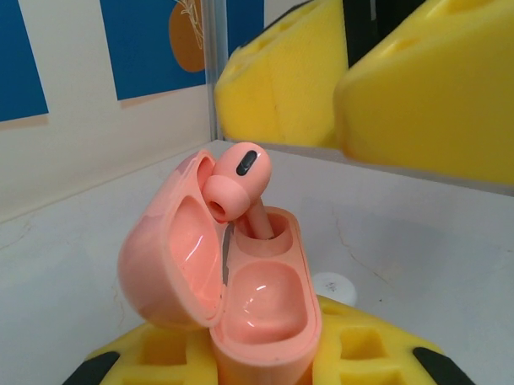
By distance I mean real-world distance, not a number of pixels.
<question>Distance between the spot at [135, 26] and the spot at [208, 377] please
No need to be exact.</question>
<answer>27 inches</answer>
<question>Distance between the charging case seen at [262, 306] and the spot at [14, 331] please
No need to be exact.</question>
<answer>13 inches</answer>
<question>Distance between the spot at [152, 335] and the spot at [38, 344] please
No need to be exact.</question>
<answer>11 inches</answer>
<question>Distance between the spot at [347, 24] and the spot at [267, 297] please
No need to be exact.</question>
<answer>4 inches</answer>
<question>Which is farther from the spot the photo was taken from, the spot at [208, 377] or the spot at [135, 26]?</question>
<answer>the spot at [135, 26]</answer>
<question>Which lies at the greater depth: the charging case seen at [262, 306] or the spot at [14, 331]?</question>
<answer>the spot at [14, 331]</answer>
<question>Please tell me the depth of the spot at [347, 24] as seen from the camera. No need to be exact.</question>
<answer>4 inches</answer>
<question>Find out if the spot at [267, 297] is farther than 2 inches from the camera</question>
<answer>yes</answer>
